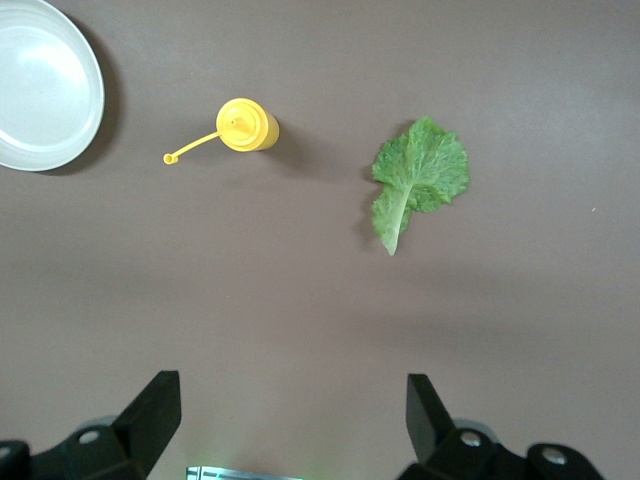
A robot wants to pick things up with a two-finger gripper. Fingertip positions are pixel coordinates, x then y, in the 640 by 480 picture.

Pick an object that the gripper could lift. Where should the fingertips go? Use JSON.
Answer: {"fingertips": [[237, 161], [255, 90]]}

